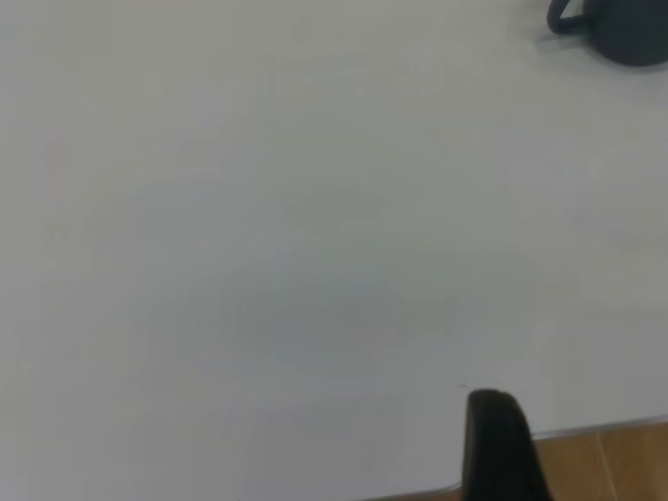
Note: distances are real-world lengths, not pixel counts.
How far do you reckon the point at (32, 284) is from the point at (640, 477)? Don't use digits.

Forty-one inches.

Which one is closer to the lens, the point at (640, 477) or the point at (32, 284), in this image?

The point at (32, 284).

Which has the larger distance to the camera, the point at (246, 418) or the point at (264, 5)?

The point at (264, 5).

Quick check: how far is the point at (246, 418) from the point at (177, 312)? Don't use digits.

Three inches.

In this picture, how far from the camera is the point at (19, 481)? Don't use digits.

Eighteen inches.

